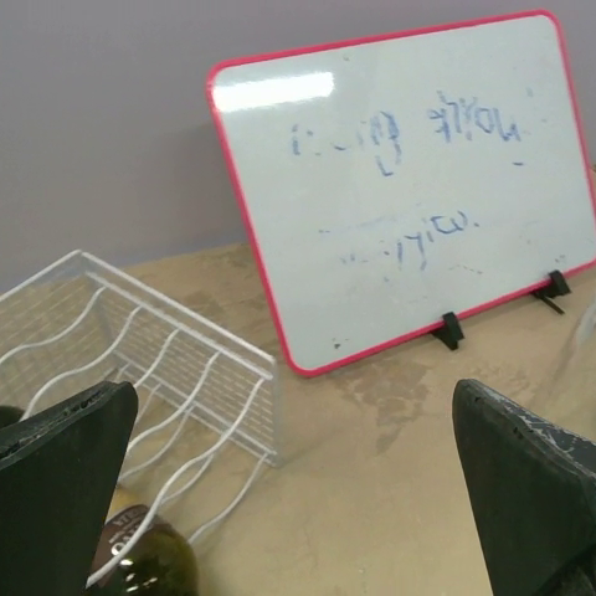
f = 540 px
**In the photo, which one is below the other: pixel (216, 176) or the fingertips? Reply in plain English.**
The fingertips appear below pixel (216, 176) in the photo.

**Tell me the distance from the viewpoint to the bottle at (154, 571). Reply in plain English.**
About 33.5 cm.

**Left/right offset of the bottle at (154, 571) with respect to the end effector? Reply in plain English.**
Probably 9.6 cm to the left.

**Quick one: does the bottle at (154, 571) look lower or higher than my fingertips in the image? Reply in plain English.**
In the image, the bottle at (154, 571) appears lower than the fingertips.

